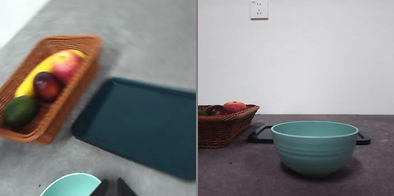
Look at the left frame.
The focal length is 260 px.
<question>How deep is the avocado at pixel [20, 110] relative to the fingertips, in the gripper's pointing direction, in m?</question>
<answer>0.40 meters</answer>
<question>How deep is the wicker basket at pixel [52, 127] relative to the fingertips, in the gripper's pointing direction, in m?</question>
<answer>0.36 meters</answer>
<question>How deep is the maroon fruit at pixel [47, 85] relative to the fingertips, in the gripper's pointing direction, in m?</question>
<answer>0.43 meters</answer>
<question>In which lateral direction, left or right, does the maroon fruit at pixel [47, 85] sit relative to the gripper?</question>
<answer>left</answer>
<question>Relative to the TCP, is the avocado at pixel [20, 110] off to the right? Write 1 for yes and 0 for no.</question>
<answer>0</answer>
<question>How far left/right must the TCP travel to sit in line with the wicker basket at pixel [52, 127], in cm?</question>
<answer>left: 11 centimeters</answer>
